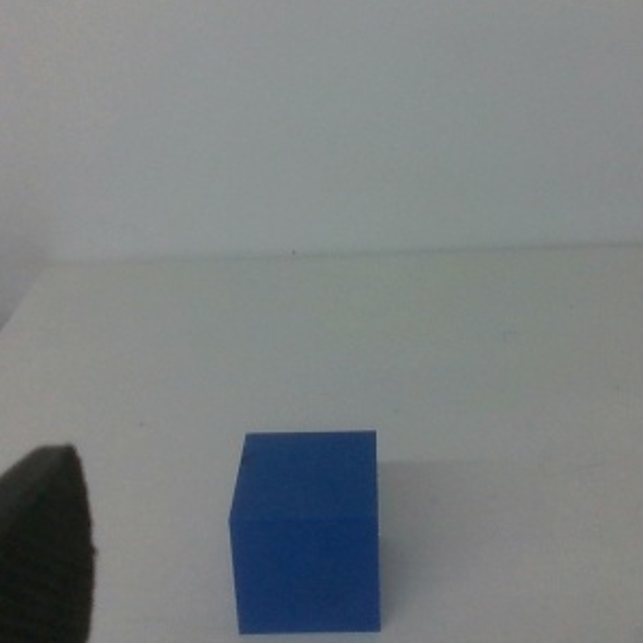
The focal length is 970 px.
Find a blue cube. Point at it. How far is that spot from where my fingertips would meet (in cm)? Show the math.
Where the fingertips would meet: at (394, 508), depth ≈ 11.9 cm
Blue cube: at (304, 512), depth ≈ 31.9 cm
Ahead = object depth − fingertip depth = 31.9 − 11.9 = 20.0 cm
Right of the fingertips ≈ -2.3 cm
Down from the fingertips ≈ 5.3 cm
Total distance = √(ahead² + right² + down²) = √(20.0² + (-2.3)² + 5.3²) = 20.8 cm
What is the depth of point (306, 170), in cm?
62.4
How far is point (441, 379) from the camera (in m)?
0.505
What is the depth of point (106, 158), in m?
0.617
